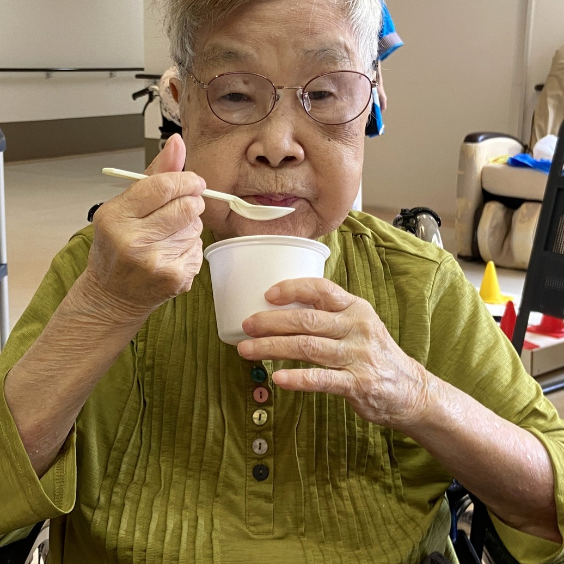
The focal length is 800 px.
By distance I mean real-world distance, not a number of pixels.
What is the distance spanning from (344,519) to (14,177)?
792cm

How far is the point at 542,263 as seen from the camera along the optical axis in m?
2.80

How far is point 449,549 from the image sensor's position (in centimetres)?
116

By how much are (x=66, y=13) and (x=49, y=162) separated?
1901 mm

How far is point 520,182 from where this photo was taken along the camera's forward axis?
4.91 metres

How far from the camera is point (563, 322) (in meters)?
3.60

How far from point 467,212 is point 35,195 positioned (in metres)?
3.99

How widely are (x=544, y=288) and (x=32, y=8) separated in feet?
27.1

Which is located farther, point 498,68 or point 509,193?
point 498,68

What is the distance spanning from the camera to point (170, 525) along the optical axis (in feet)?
3.33

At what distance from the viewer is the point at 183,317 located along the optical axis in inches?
43.5

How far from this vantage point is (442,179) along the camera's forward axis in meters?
6.59

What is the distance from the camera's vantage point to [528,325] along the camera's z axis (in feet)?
11.8

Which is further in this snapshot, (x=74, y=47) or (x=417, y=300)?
(x=74, y=47)

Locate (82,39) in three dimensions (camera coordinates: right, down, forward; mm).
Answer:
(-2545, -3094, 10006)

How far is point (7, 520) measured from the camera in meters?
0.90

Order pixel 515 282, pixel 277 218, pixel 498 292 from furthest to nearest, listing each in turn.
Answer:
pixel 515 282, pixel 498 292, pixel 277 218

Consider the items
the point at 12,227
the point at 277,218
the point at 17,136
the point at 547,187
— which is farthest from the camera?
the point at 17,136

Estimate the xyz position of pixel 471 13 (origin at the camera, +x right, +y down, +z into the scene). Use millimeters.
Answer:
(1469, -2083, 6195)

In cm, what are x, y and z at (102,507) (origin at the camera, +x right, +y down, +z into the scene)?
(-23, 29, 104)

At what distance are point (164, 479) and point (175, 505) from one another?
0.12 ft

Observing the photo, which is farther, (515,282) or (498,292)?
(515,282)

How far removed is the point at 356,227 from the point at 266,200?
0.70ft
